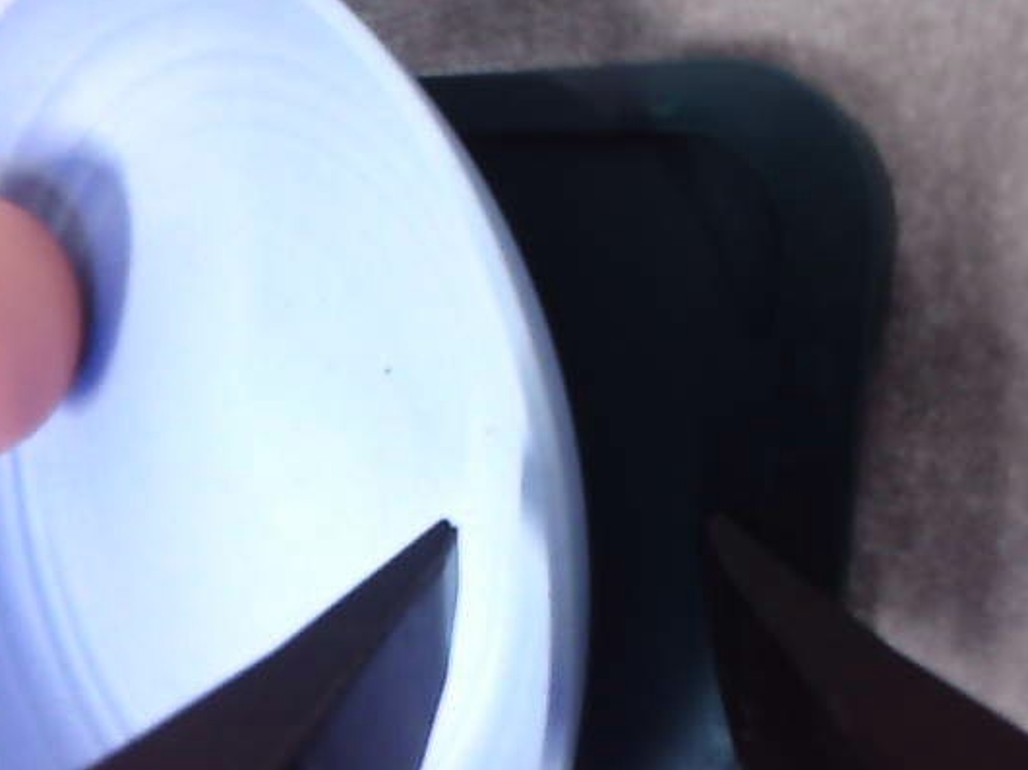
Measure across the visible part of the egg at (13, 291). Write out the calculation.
True span ≈ 5.1 cm
Endpoints: (13, 206), (13, 444)
Span in the image = 444 - 206 = 238 px
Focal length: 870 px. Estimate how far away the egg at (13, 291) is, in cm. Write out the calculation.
Depth = focal length × true span / span in the image = 870 × 5.1 / 238 = 18.6 cm
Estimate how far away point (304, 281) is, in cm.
15.5
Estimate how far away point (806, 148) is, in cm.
11.2
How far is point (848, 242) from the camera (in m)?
0.111
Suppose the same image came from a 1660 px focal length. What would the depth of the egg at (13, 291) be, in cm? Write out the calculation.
Depth = focal length × true span / span in the image = 1660 × 5.1 / 238 = 35.6 cm
